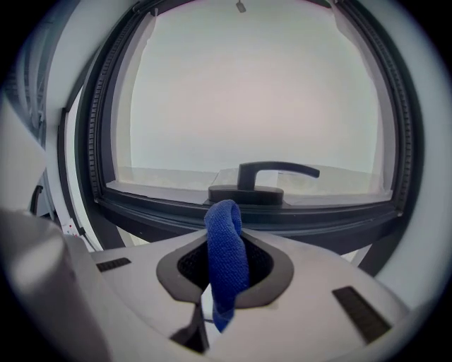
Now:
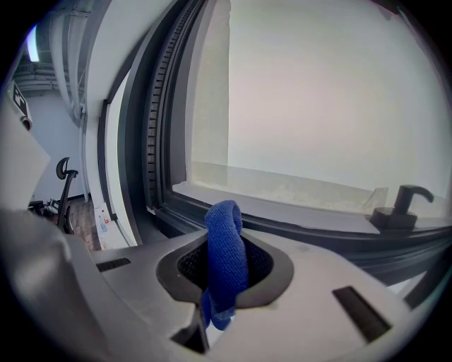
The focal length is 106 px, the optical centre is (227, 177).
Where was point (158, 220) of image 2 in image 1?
[102, 208]
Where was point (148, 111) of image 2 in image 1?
[88, 139]
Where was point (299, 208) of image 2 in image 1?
[164, 188]
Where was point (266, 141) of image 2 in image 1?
[145, 149]
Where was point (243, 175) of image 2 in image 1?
[139, 172]
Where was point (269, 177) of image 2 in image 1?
[150, 171]
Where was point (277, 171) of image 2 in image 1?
[152, 167]
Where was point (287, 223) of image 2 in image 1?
[144, 195]
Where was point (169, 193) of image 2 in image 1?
[104, 188]
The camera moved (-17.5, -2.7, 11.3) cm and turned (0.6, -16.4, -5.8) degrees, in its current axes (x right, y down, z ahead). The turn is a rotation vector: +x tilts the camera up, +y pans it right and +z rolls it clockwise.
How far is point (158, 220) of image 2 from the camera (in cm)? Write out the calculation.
Same point in image 1: (102, 208)
Lens distortion: too large to triangulate
Depth by eye ≈ 18.0 cm
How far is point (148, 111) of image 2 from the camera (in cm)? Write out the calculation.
Same point in image 1: (88, 139)
Lens distortion: too large to triangulate
Depth by eye ≈ 13.2 cm
